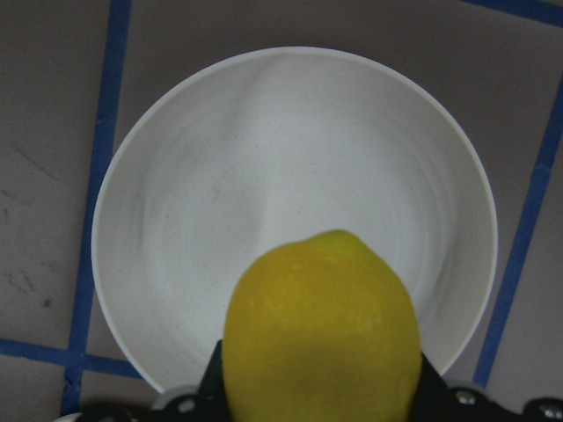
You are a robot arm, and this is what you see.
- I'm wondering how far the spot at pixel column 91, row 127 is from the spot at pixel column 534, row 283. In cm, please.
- about 25.9 cm
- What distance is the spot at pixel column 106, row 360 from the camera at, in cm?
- about 23.3 cm
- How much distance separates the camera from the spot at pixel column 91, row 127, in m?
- about 0.209 m
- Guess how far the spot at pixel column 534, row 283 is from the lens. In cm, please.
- about 23.5 cm
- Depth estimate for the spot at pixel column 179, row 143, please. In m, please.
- about 0.203 m
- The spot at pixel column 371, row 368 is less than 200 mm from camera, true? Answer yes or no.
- yes
